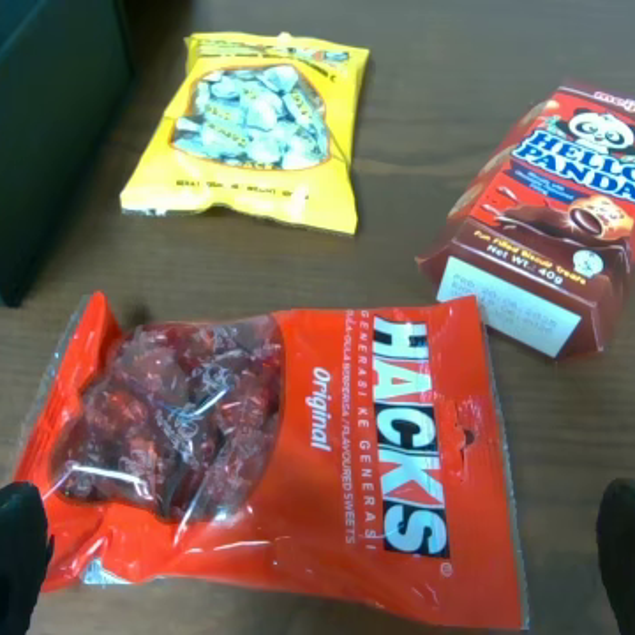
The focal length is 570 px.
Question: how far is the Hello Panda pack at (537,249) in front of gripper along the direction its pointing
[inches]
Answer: Approximately 5.5 in

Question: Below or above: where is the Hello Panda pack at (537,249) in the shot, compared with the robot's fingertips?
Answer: Above

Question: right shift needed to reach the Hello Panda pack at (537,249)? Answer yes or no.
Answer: Yes

